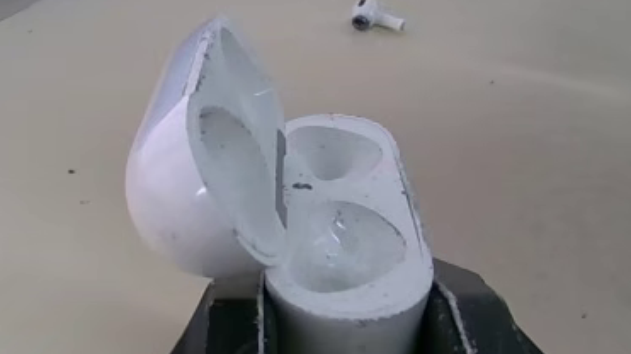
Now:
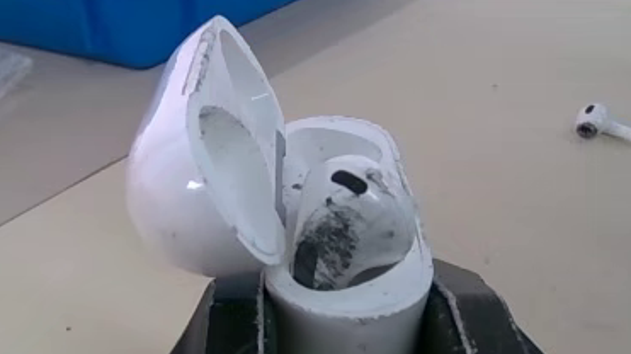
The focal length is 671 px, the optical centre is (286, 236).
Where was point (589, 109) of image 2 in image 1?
[361, 2]
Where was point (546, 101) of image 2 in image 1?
out of view
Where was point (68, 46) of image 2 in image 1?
out of view
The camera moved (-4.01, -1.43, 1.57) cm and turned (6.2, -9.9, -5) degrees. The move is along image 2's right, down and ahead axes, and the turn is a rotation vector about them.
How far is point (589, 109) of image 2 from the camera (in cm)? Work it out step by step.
In image 1: (361, 2)
Lens distortion: small
Without the rotation = (361, 2) rotated by (-6.2, 9.9, 5) degrees = (495, 86)
Shift in x = 495 − 589 = -94 px
Pixels from centre = 495 − 286 = 209 px
Depth = (focal length × move right − pixels from centre × move ahead) / shift = (671 × (-4.01) − 209 × 1.57) / (-94) = (-2690.71 − 328.13) / (-94) = -3018.84 / (-94) = 32.1 cm
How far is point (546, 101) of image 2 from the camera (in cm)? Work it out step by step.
In image 1: out of view, so can't triangulate
Estimated depth ≈ 35.3 cm
